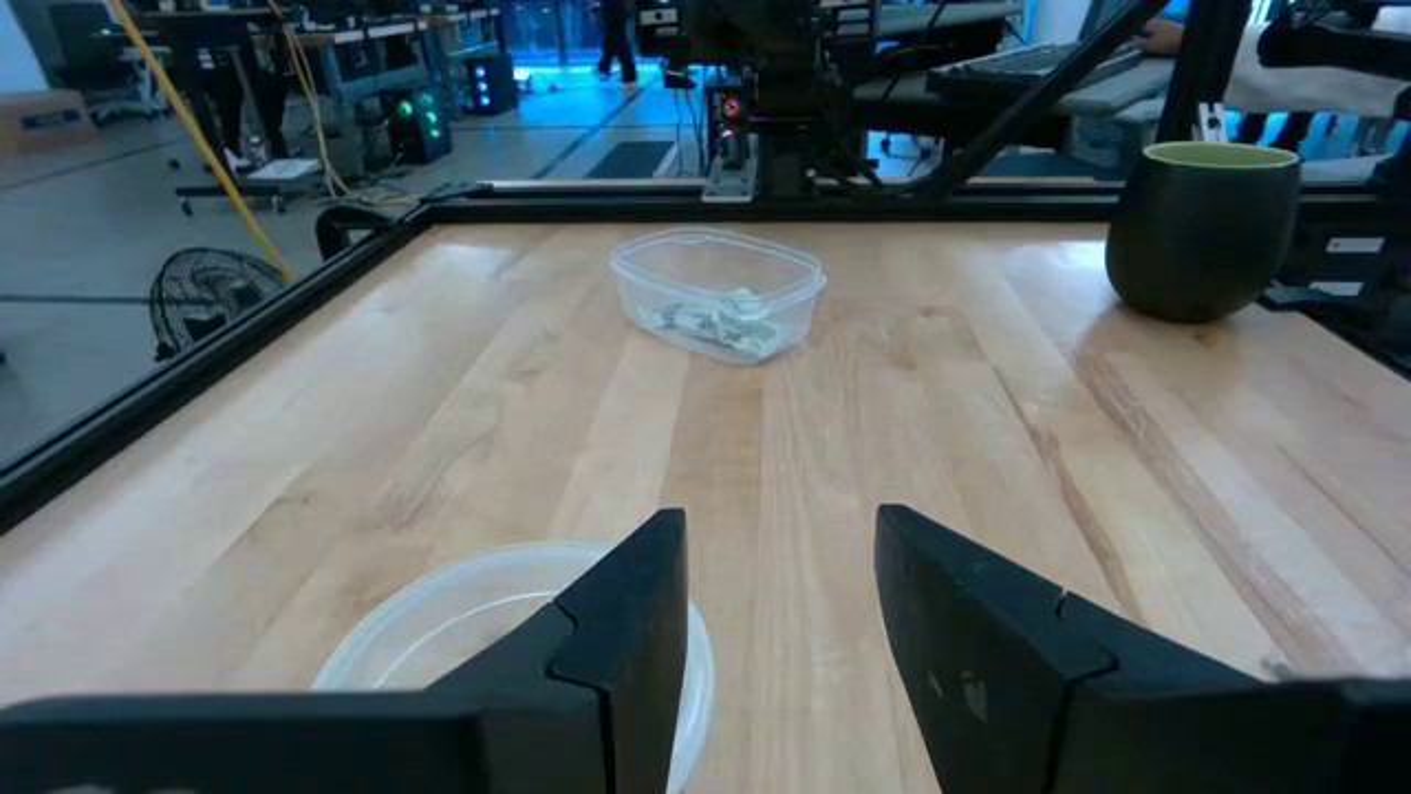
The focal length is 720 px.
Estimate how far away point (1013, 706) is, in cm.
6.8
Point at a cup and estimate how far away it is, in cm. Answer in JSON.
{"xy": [1202, 223], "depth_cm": 44.4}
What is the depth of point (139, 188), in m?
4.58
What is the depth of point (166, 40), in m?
3.65
